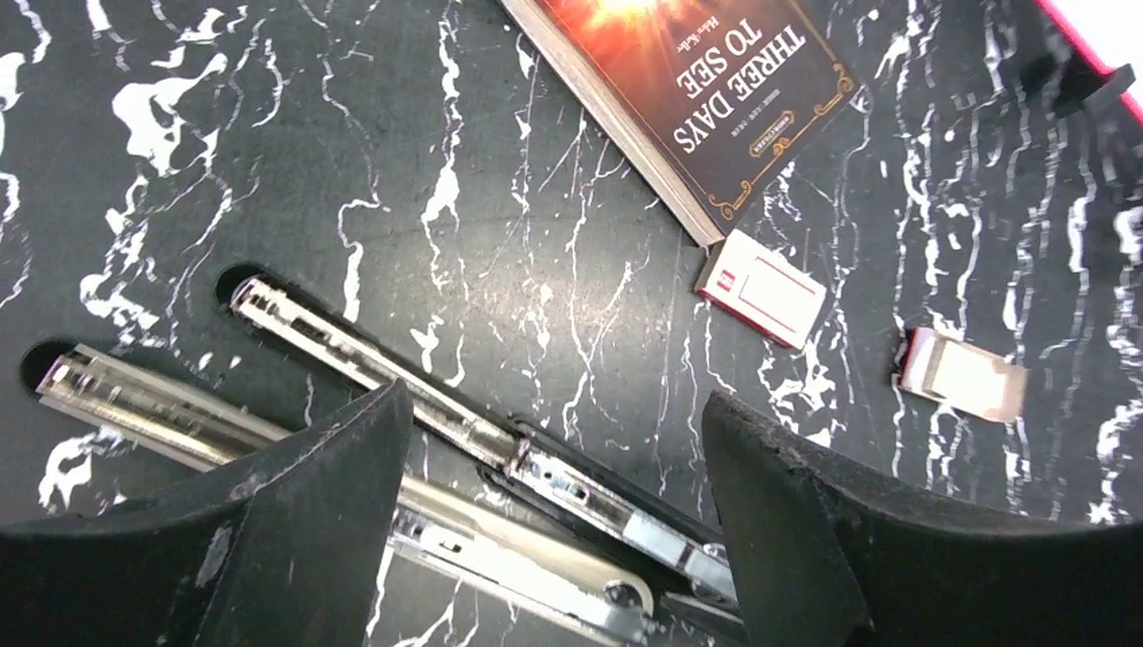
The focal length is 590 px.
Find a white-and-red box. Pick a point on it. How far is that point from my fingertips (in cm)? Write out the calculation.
Where the fingertips would meet: at (551, 398), depth ≈ 14.9 cm
White-and-red box: at (751, 282), depth ≈ 31.2 cm
Forward = object depth − fingertip depth = 31.2 − 14.9 = 16.3 cm
Right of the fingertips ≈ 10.4 cm
Down from the fingertips ≈ -4.3 cm
Total distance = √(forward² + right² + down²) = √(16.3² + 10.4² + (-4.3)²) = 19.8 cm
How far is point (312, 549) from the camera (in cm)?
9.4
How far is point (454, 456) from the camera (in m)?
0.277
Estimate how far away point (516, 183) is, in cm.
28.9
